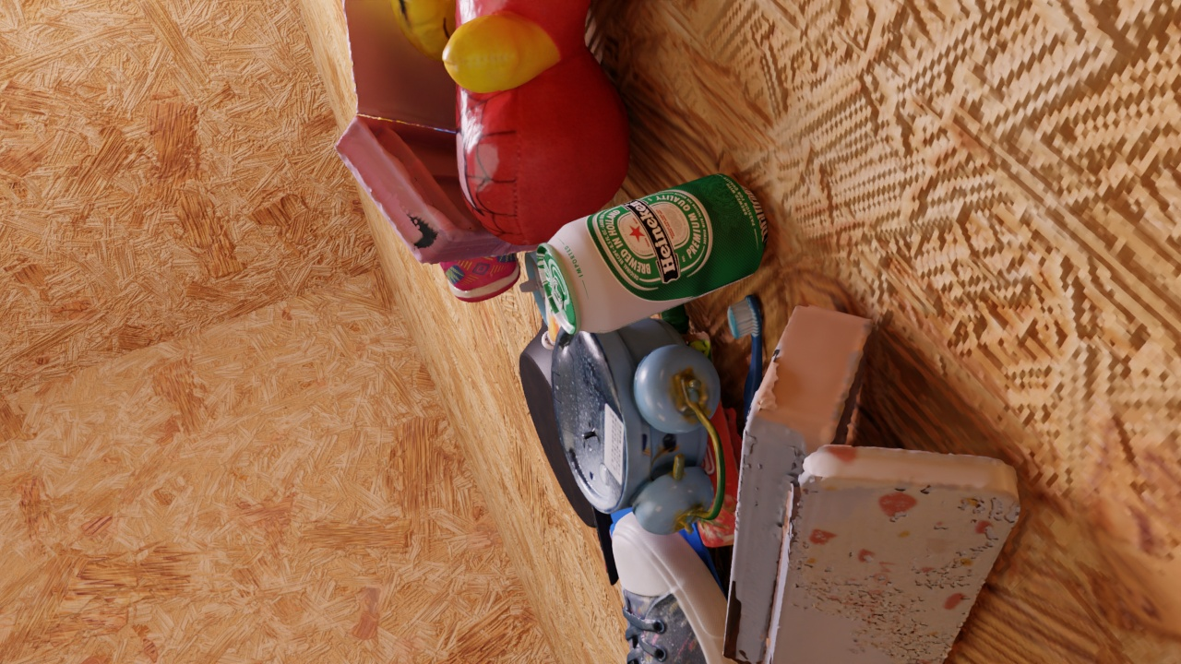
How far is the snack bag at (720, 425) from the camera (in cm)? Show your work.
Endpoints: (682, 306), (712, 548)
Actual size ~ 14.8 cm
Apparent size = sqrt((712 - 682)**2 + (548 - 306)**2) = 244 px
Focal length ~ 850 px
Distance = focal length * actual size / apparent size = 850 * 14.8 / 244 = 51.6 cm
